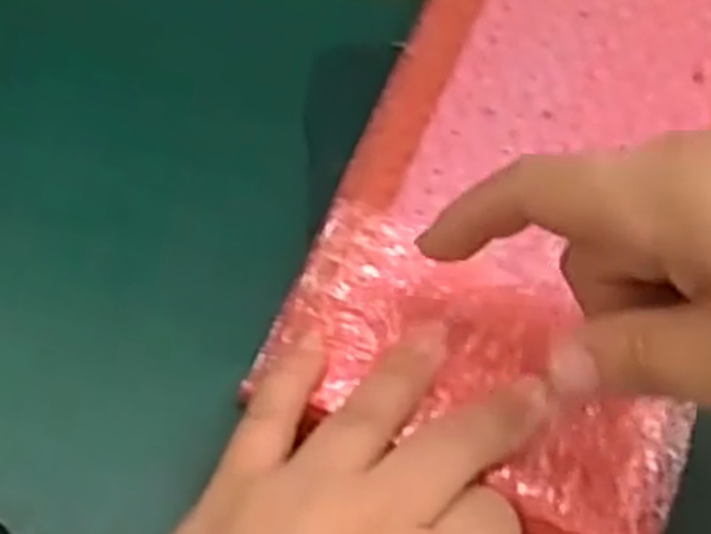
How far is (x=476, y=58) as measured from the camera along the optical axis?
387mm

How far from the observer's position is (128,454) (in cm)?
31.6

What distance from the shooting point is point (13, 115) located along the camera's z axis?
36.7 cm

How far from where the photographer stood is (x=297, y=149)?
0.387 meters

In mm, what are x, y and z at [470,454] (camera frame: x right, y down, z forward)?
(31, 51, 285)

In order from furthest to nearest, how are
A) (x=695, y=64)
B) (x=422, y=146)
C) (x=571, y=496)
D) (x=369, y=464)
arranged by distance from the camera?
1. (x=695, y=64)
2. (x=422, y=146)
3. (x=571, y=496)
4. (x=369, y=464)

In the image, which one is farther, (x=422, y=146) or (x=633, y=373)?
(x=422, y=146)

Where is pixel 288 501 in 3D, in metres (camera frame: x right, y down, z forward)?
(-0.017, 0.059, 0.262)

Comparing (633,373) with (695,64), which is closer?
(633,373)

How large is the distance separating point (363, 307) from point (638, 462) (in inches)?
3.69

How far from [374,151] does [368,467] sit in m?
0.129

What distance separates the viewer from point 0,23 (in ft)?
1.262

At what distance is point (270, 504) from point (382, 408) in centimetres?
4.7

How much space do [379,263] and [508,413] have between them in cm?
6.2

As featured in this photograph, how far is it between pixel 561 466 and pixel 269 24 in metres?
0.208

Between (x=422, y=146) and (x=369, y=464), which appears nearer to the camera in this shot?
(x=369, y=464)

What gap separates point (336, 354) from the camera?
0.316 meters

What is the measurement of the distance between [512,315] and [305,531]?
0.111m

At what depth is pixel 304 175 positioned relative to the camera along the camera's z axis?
38.1 cm

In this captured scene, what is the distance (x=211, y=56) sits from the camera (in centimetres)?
40.1

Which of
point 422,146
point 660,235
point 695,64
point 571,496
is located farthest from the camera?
point 695,64

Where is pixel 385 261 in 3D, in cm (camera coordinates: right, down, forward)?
(0.9, -0.2, 32.7)

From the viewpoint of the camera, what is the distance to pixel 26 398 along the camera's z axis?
31.7 cm
